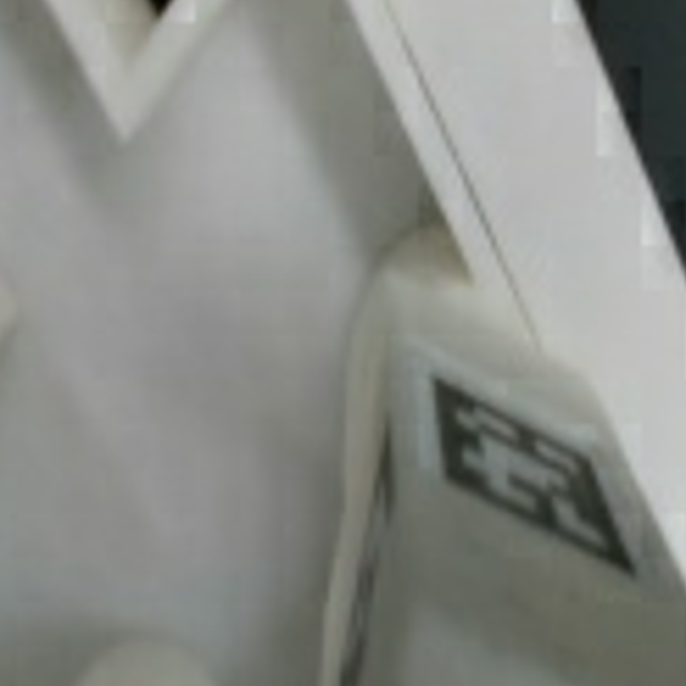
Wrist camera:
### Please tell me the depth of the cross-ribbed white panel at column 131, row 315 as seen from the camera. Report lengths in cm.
~15.7 cm

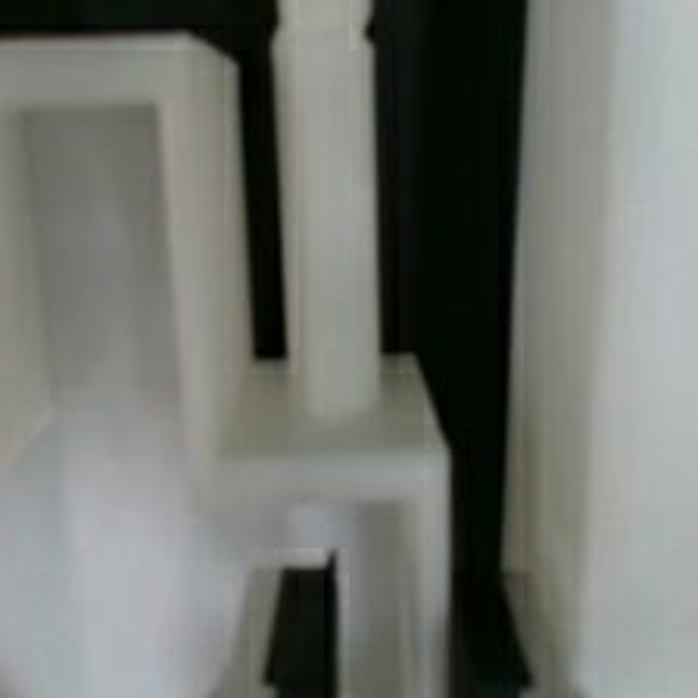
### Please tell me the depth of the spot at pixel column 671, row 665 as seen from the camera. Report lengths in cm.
~7.2 cm

